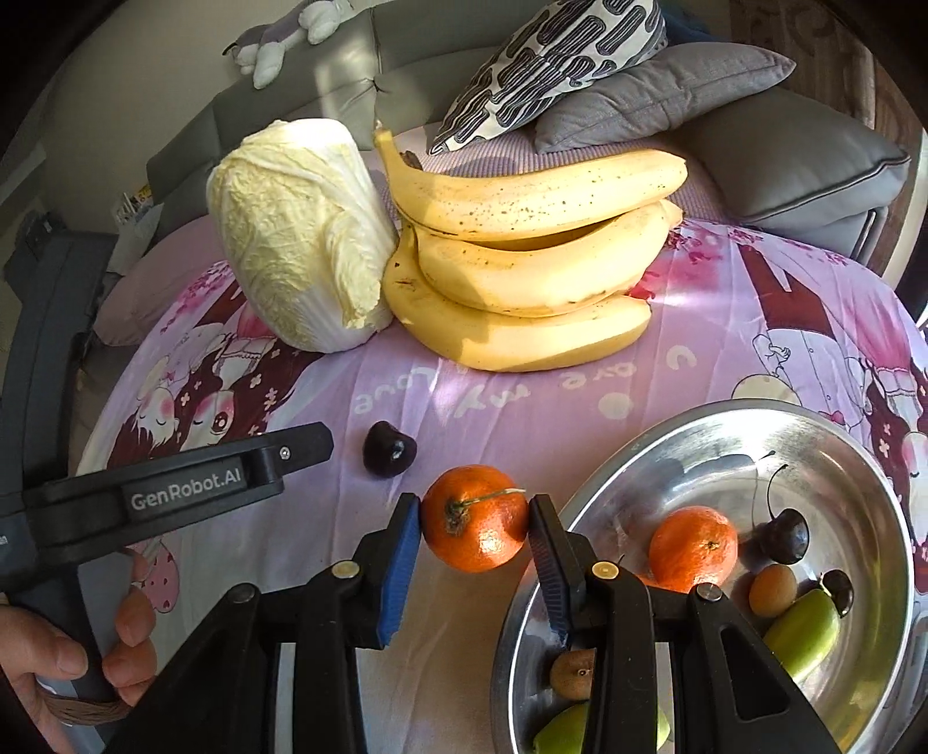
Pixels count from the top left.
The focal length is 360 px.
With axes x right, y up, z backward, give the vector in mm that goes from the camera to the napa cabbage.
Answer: (-84, 89, -149)
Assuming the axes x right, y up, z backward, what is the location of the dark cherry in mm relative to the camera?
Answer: (-42, -21, -182)
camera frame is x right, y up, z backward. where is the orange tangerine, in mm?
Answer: (2, -33, -105)
